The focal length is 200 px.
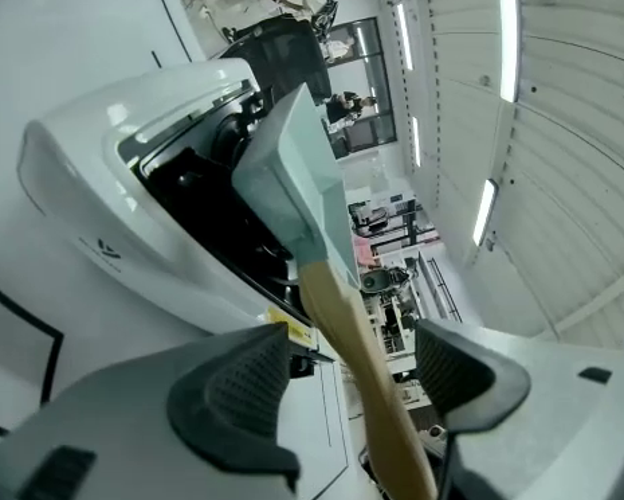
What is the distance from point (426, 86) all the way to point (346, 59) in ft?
7.09

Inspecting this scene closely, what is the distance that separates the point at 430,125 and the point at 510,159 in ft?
7.05

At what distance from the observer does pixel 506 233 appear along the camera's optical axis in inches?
80.55

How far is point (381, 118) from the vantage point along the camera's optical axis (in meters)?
4.13

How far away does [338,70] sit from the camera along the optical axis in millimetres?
3734

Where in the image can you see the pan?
(297, 176)

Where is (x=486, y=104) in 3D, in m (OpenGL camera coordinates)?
(2.105, 1.819, -1.529)

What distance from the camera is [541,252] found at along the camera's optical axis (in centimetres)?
143.0

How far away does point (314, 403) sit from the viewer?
358 mm

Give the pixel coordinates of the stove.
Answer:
[129,182]

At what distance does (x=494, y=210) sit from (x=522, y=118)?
1463 millimetres

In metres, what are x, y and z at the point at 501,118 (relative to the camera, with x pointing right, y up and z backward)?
(1.915, 1.355, -1.252)

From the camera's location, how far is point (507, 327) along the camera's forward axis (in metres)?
2.46

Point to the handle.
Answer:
(357, 356)

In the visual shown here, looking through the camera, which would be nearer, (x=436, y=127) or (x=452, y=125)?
(x=452, y=125)

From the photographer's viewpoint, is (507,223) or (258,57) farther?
(507,223)

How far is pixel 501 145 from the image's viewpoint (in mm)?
1480

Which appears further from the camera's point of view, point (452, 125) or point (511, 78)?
point (452, 125)

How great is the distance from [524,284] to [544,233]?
37.13 inches

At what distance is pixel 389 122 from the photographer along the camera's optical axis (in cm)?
409.5
